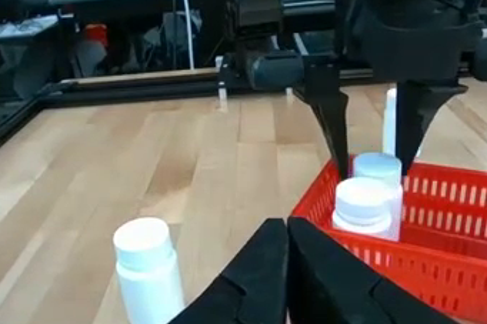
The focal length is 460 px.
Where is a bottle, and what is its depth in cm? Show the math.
Location: (146, 254)
Edge pixels: (119, 281), (177, 268)
Span in the image = sqrt((177 - 119)**2 + (281 - 268)**2) = 59 px
Actual span ~ 3.8 cm
Depth = focal length * actual span / span in the image = 460 * 3.8 / 59 = 29.6 cm
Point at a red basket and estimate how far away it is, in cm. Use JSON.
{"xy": [467, 259], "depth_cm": 26.4}
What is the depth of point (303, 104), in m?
0.69
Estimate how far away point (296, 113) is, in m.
0.66
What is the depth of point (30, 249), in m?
0.41
